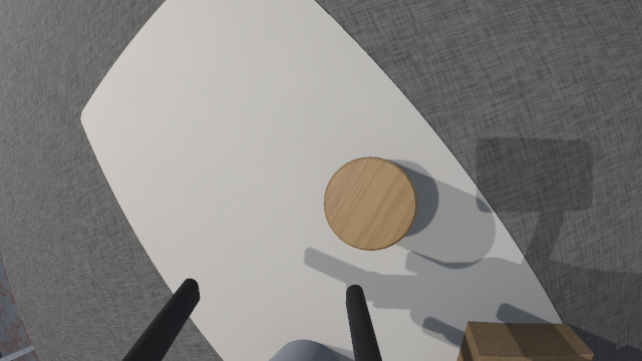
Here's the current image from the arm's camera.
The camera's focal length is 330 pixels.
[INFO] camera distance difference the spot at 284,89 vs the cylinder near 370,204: 5.8 centimeters
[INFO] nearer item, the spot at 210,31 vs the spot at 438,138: the spot at 438,138
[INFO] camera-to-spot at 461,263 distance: 19.0 centimeters
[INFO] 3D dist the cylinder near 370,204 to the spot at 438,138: 7.0 centimeters
